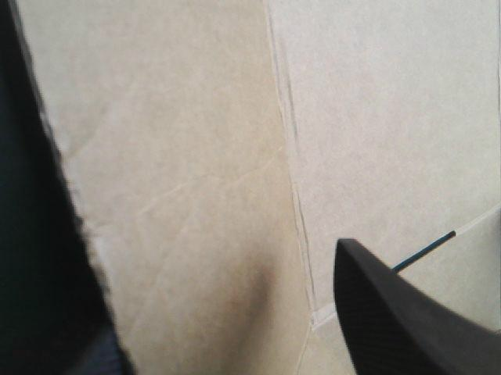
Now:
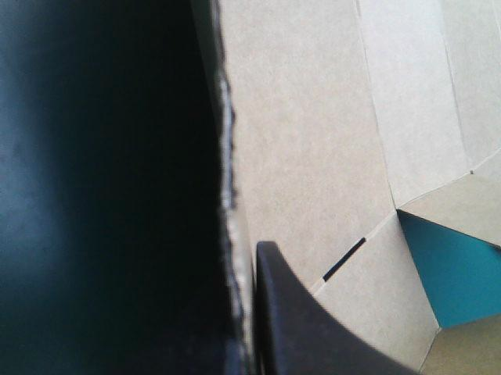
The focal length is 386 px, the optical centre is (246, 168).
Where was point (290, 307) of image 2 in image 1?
on the gripper
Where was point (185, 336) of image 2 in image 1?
on the gripper
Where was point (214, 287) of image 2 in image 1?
on the gripper
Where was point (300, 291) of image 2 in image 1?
on the gripper
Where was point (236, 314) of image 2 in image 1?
on the gripper
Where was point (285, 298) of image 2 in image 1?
on the gripper
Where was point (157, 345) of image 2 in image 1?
on the gripper
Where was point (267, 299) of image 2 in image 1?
on the gripper
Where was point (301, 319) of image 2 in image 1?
on the gripper
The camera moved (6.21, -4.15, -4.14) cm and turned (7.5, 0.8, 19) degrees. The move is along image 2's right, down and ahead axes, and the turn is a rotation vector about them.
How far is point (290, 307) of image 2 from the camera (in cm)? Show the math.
Match in image 1: it moves with the camera, so can't triangulate
Depth by eye ≈ 8.0 cm
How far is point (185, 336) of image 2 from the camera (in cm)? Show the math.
Match in image 1: it moves with the camera, so can't triangulate
Depth by eye ≈ 7.0 cm
